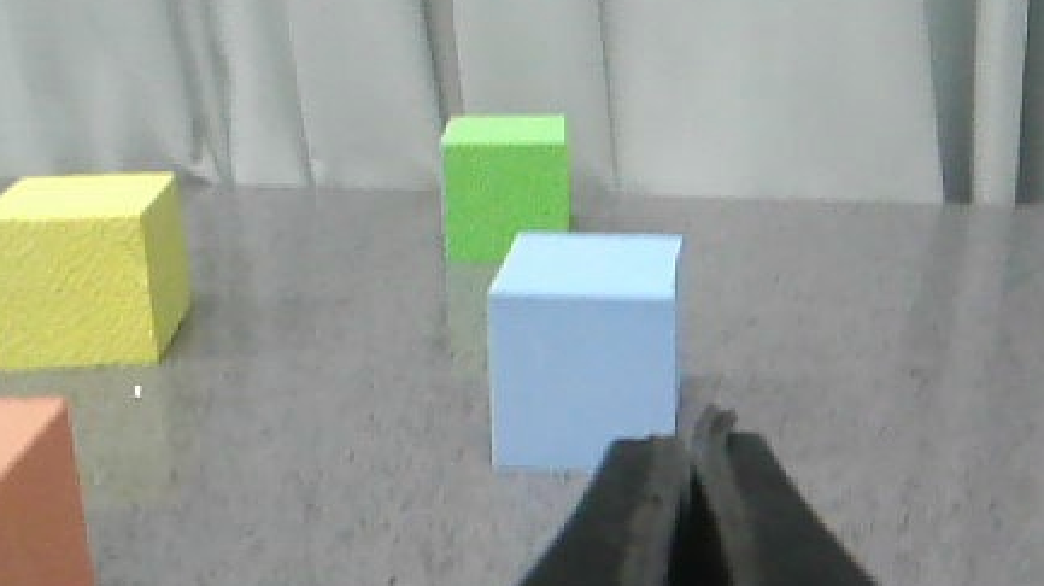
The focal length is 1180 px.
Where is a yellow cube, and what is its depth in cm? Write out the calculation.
Position in the image: (80, 254)
Opposite edges: (75, 177), (85, 365)
Size in pixels = sqrt((85 - 75)^2 + (365 - 177)^2) = 188 px
Real size ≈ 7.8 cm
Depth = focal length * real size / size in pixels = 1180 * 7.8 / 188 = 49.0 cm
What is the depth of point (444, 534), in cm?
35.3
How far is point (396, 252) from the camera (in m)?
0.608
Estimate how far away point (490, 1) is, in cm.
67.4
